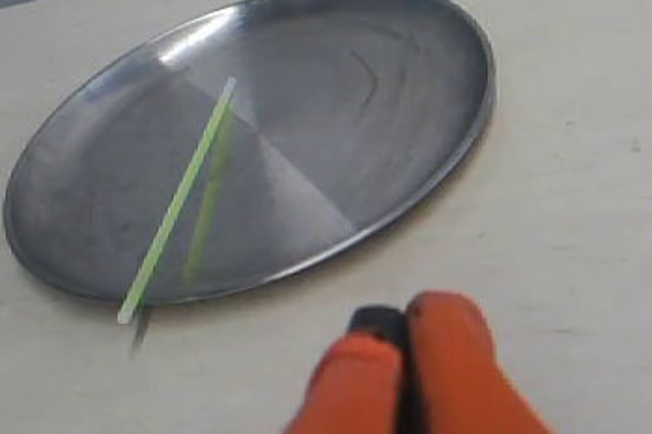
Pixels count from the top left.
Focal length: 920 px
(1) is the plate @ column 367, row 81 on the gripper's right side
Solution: No.
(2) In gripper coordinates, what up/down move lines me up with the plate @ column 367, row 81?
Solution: Go 3.1 in down.
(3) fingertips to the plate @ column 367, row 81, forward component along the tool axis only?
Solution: Estimated 14.6 in.
